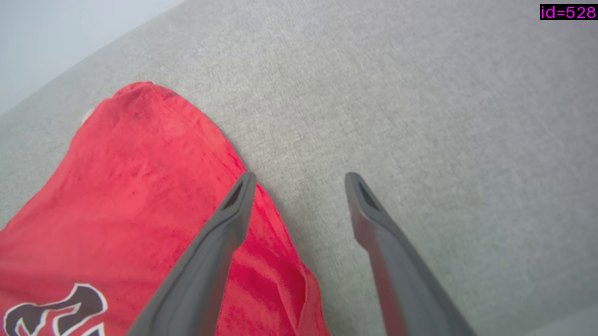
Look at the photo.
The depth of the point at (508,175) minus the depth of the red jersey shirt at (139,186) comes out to -54 mm.
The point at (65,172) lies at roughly 199 mm from the camera.
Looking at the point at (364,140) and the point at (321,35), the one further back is the point at (321,35).
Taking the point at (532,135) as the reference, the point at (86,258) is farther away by 37 mm.
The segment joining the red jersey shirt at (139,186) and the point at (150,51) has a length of 203 mm.
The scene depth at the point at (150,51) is 283 mm.
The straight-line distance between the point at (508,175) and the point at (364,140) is 83 mm.
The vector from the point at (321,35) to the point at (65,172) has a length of 263 mm.
